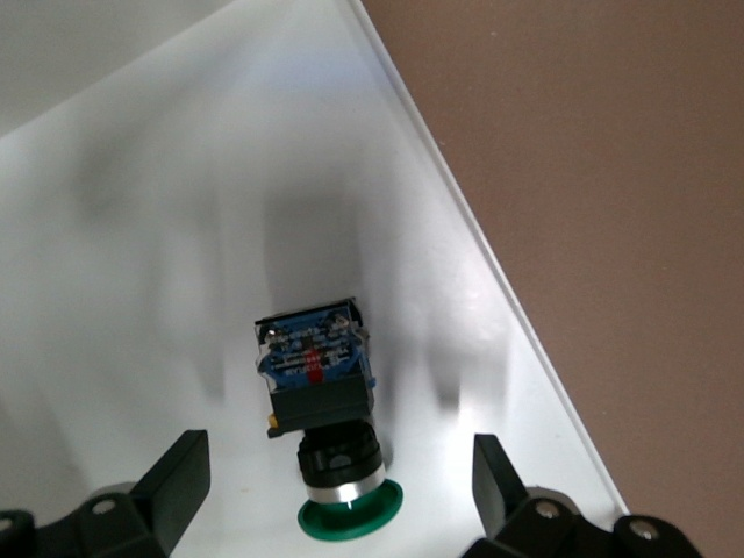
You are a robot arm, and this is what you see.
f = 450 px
Cam view up-or-down from the gripper axis for the button near (x=327, y=400): Up
distance camera to the button near (x=327, y=400): 15 centimeters
